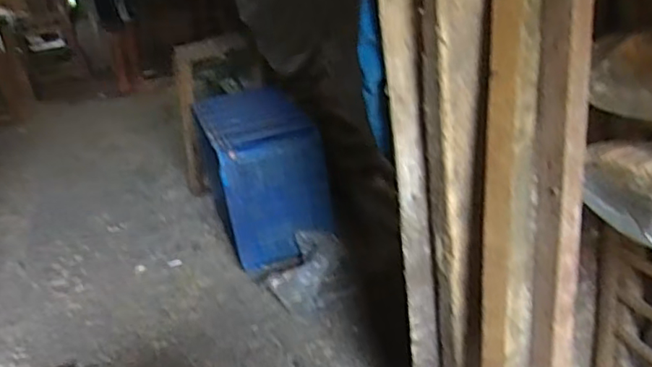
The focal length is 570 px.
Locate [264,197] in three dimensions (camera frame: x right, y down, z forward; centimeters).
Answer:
(-17.9, 4.1, 165.8)

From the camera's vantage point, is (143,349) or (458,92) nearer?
(458,92)

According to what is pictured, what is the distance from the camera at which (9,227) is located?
2350 mm

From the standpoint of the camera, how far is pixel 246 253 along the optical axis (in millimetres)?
1673

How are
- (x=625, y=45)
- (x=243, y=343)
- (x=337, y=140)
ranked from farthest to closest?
(x=337, y=140) → (x=243, y=343) → (x=625, y=45)

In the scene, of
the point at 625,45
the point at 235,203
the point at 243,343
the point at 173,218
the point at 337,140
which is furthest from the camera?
the point at 173,218

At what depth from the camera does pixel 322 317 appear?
148.0 centimetres

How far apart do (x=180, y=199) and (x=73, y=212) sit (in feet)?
1.633

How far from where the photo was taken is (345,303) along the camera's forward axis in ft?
5.139

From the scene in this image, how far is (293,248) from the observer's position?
5.610 ft

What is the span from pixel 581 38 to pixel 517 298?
32.9cm

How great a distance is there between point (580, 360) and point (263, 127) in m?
1.025

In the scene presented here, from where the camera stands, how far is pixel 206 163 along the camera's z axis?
222.7 cm

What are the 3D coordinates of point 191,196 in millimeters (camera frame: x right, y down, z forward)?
(-559, 53, 2384)

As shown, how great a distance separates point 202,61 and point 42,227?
950 mm

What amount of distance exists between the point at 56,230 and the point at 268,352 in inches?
52.69

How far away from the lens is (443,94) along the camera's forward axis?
2.291 feet

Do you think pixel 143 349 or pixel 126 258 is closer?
pixel 143 349

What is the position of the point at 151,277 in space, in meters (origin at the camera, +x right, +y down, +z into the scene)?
(-0.571, 0.309, 1.872)

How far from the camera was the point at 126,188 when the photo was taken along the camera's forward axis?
8.678 ft

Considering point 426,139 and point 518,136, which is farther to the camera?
point 426,139

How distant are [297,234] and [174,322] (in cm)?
43.0

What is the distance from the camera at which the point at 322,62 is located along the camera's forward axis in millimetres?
1809
